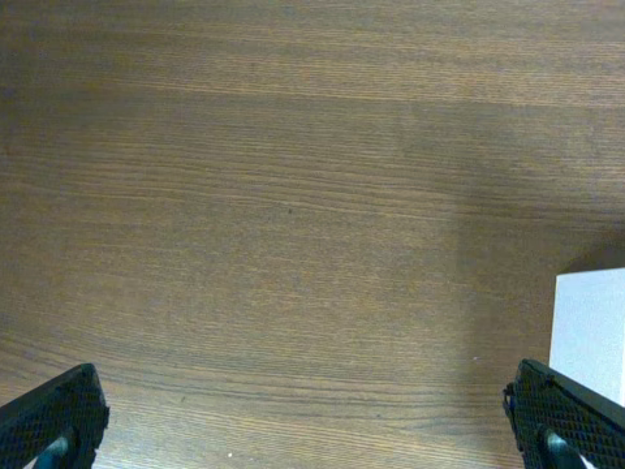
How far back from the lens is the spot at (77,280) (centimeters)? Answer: 37.8 centimeters
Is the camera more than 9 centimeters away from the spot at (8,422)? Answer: no
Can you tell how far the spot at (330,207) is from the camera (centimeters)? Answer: 36.4 centimeters
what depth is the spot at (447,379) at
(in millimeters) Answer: 333 millimeters
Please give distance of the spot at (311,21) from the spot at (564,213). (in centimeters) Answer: 27.9 centimeters
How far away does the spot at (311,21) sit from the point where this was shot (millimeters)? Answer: 394 millimeters
